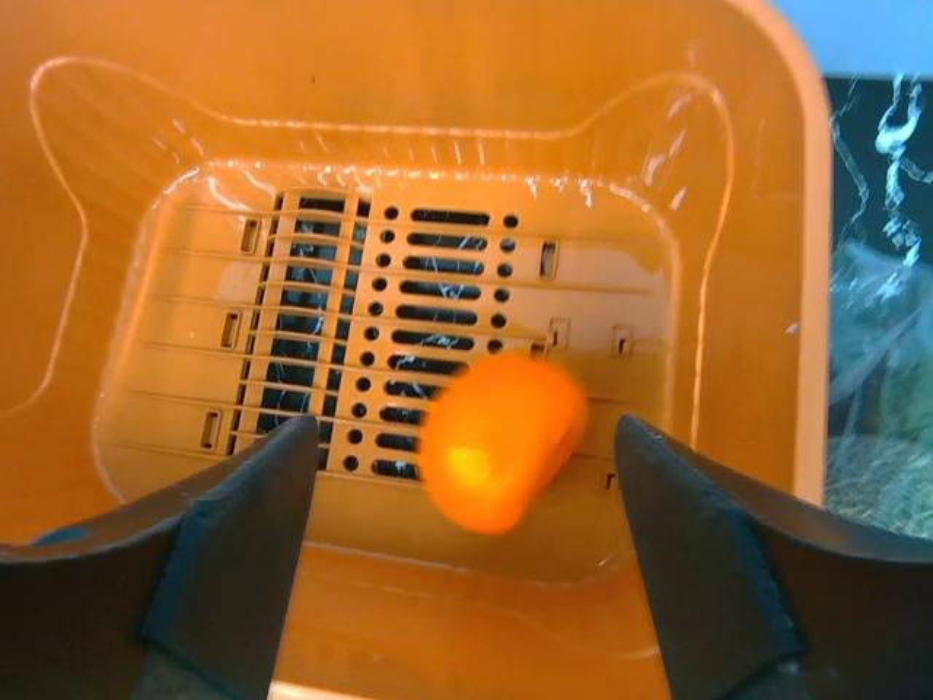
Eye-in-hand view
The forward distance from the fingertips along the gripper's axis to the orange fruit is 6.6 cm.
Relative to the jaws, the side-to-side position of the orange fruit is 1.7 cm right.
